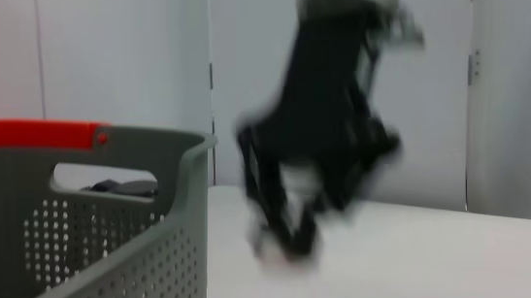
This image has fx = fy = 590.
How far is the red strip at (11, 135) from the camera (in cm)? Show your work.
Real size ≈ 2.4 cm
Edge pixels: (11, 120), (12, 146)
Size in the image = sqrt((12 - 11)^2 + (146 - 120)^2) = 26 px
Distance = focal length * real size / size in the image = 590 * 2.4 / 26 = 54.5 cm
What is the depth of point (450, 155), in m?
0.88
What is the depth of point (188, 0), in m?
0.92
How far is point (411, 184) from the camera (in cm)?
90.2
